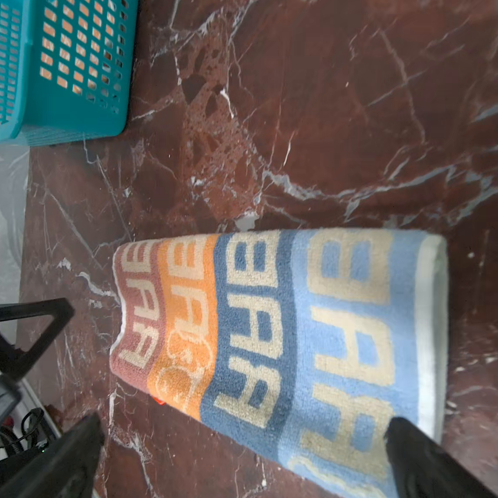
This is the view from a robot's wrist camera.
Determine if the cloth at (283, 333) sits right or left of the teal basket at (43, 53) in the picture.
right
Which vertical direction in the frame gets the cloth at (283, 333) over to the teal basket at (43, 53)?
up
